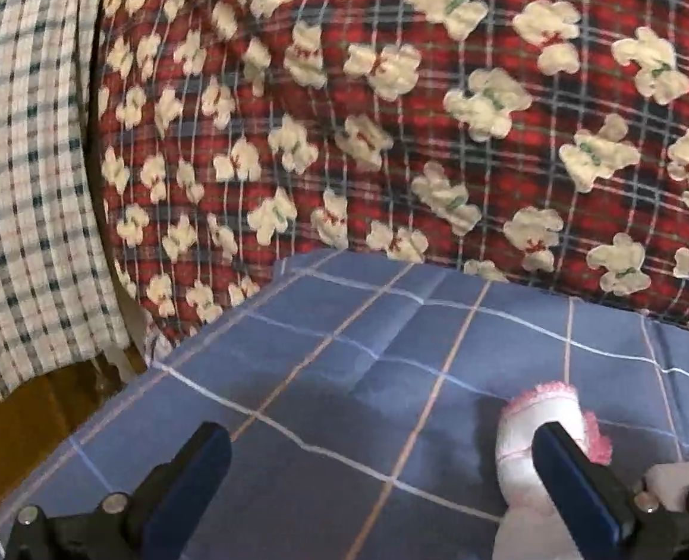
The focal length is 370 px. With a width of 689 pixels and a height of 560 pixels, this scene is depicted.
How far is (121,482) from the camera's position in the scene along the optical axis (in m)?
0.150

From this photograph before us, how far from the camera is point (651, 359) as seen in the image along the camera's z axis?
0.230 meters

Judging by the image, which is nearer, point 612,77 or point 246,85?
point 612,77

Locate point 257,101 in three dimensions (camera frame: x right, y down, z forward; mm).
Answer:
(-117, -235, 427)

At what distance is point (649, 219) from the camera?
0.247m

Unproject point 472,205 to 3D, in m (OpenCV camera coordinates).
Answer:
(0.126, -0.077, 0.342)

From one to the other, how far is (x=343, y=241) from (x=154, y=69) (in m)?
0.428

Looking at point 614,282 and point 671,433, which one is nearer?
point 671,433

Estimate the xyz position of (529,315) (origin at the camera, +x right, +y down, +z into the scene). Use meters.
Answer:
(0.166, 0.030, 0.297)

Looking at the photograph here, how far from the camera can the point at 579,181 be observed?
0.269m

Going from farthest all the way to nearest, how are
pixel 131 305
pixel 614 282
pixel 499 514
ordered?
pixel 131 305 > pixel 614 282 > pixel 499 514

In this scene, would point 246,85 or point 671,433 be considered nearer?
point 671,433

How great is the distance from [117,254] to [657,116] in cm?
79.8

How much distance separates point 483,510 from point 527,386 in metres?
0.107

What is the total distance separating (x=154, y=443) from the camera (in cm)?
17.8

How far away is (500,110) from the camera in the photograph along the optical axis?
27.8 cm

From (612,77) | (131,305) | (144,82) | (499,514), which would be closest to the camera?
(499,514)

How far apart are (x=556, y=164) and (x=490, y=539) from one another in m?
0.297

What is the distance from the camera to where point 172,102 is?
1.531 feet

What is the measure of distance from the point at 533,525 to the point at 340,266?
327 mm

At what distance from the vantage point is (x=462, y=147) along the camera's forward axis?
312 millimetres

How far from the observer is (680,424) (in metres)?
0.163

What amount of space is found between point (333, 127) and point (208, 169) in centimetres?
22.0
